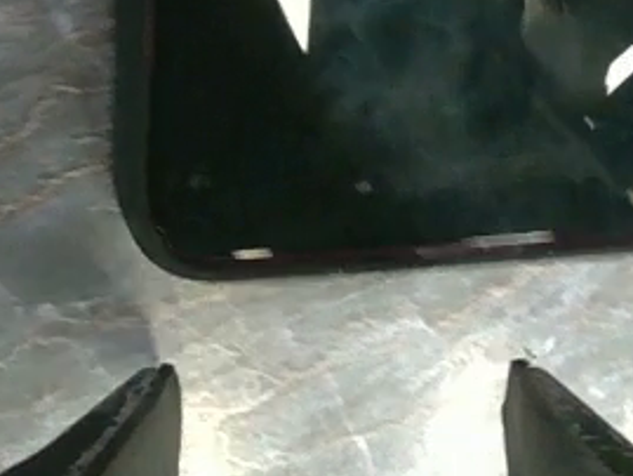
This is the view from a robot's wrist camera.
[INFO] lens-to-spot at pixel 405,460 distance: 7.4 inches
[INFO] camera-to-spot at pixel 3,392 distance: 5.8 inches
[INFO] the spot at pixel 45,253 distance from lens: 5.5 inches
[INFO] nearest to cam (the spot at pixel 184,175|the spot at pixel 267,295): the spot at pixel 184,175
